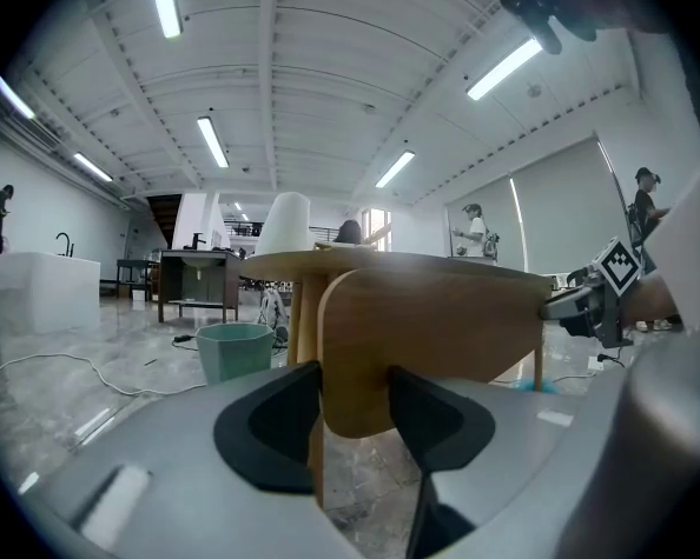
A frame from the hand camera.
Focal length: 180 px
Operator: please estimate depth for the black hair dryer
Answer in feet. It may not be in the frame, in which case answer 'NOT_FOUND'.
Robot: NOT_FOUND
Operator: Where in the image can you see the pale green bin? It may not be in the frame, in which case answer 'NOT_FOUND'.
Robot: x=233, y=348
